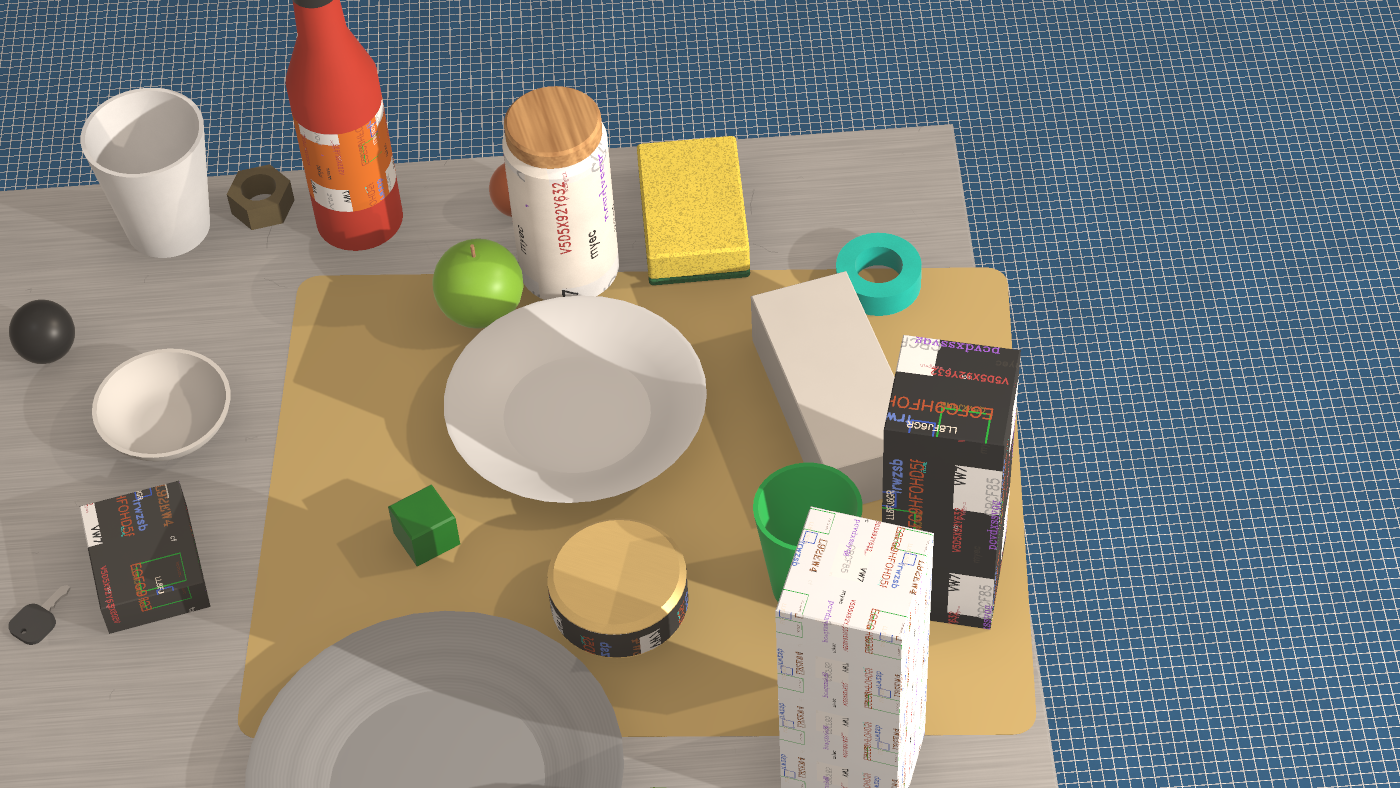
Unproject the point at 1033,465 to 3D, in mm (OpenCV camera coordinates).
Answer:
(338, 72, 2852)

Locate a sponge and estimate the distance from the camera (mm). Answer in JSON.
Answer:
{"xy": [693, 210], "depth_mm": 1895}

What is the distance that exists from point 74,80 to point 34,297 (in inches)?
54.93

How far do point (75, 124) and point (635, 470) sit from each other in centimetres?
161.1

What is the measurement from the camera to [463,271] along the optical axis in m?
1.839

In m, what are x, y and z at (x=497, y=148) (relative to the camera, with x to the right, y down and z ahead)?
(-0.227, -0.275, 3.154)

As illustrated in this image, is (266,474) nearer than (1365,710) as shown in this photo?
Yes

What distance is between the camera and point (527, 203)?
1.811 meters

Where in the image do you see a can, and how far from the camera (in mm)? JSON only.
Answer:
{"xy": [618, 588], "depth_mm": 1701}

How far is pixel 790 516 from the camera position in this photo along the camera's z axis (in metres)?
1.720

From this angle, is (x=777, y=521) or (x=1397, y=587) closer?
(x=777, y=521)

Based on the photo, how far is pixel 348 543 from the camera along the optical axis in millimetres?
1773

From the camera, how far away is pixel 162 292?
190.9 cm

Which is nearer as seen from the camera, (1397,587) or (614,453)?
(614,453)

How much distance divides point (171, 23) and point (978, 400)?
1.930 meters

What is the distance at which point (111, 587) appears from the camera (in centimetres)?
172.5

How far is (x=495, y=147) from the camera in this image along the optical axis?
3.155 meters

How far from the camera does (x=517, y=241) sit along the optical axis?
1.861 metres

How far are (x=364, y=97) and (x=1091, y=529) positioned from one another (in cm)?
119.6
